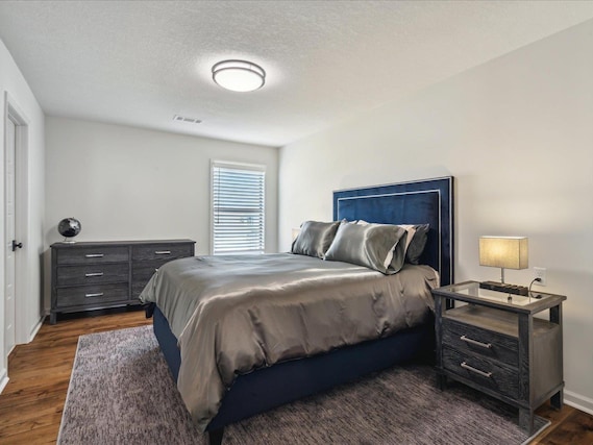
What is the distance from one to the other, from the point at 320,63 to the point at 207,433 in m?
2.65

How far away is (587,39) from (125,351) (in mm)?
4130

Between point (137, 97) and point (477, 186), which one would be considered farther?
point (137, 97)

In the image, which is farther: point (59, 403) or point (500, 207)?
point (500, 207)

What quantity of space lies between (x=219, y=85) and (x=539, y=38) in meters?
2.57

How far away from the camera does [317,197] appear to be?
15.2 ft

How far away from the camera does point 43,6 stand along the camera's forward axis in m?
1.95

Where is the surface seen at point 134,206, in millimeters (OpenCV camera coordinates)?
(-2275, -220, 4535)

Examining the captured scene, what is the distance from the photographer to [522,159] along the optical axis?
2.31 m

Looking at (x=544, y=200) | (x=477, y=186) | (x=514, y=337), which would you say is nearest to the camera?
(x=514, y=337)

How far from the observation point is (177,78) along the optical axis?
2.91 m

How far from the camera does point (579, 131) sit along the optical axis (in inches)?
79.6

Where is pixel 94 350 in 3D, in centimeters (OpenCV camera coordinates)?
(-179, 114, 285)

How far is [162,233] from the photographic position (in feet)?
15.5

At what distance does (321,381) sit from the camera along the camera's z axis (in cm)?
201

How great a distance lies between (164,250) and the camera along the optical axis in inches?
166

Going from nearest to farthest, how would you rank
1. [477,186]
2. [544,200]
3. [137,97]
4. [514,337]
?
[514,337] → [544,200] → [477,186] → [137,97]

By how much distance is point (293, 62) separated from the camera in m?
2.57

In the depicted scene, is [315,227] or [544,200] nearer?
[544,200]

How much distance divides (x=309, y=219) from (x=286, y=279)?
109 inches

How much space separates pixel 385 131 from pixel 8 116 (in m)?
3.51

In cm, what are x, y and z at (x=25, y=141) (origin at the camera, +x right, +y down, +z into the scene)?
(-254, -76, 303)

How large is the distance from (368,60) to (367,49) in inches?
7.0
